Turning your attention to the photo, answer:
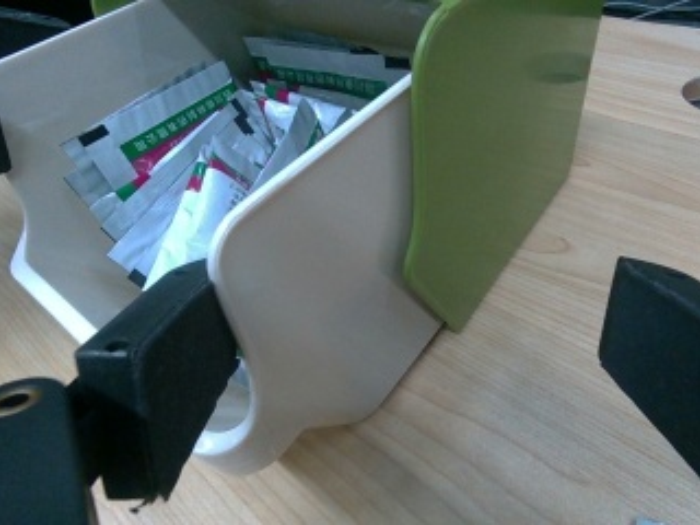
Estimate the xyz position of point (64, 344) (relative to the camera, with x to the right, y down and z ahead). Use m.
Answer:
(-0.133, 0.038, 0.228)

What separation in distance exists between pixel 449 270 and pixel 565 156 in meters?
0.11

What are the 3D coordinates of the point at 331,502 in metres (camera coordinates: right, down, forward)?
(-0.006, 0.080, 0.159)

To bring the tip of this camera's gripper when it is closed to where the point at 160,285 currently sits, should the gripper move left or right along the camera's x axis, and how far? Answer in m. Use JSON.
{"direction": "left", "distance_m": 0.045}

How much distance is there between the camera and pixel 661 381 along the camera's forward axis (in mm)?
78

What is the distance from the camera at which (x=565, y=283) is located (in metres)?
0.20

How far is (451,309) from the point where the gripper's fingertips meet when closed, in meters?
0.07

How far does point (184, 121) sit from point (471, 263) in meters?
0.13

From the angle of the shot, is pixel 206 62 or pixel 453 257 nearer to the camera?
pixel 453 257

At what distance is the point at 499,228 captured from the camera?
184mm

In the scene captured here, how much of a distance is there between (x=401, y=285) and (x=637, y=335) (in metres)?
0.07

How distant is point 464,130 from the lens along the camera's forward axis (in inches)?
5.02

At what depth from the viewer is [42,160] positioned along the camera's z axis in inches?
6.71

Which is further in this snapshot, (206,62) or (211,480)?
(206,62)

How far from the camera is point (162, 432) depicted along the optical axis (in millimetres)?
68

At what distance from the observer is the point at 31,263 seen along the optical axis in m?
0.17

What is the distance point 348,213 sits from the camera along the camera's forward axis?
0.316 feet

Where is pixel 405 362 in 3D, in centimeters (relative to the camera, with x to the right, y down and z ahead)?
(2.1, 3.7, 17.7)

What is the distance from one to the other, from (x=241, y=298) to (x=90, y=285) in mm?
126

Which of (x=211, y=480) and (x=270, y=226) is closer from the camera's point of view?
(x=270, y=226)

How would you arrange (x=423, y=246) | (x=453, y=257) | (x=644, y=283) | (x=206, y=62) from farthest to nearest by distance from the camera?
1. (x=206, y=62)
2. (x=453, y=257)
3. (x=423, y=246)
4. (x=644, y=283)

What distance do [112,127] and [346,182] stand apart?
0.13 metres

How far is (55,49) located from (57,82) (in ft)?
0.03

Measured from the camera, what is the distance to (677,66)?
303 mm

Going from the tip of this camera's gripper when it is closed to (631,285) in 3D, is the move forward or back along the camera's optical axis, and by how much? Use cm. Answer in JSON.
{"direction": "back", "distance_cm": 2.7}

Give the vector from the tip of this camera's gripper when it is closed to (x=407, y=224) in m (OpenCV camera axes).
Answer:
(0.003, -0.017, 0.023)

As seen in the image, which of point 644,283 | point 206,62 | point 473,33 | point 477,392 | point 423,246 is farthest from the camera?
point 206,62
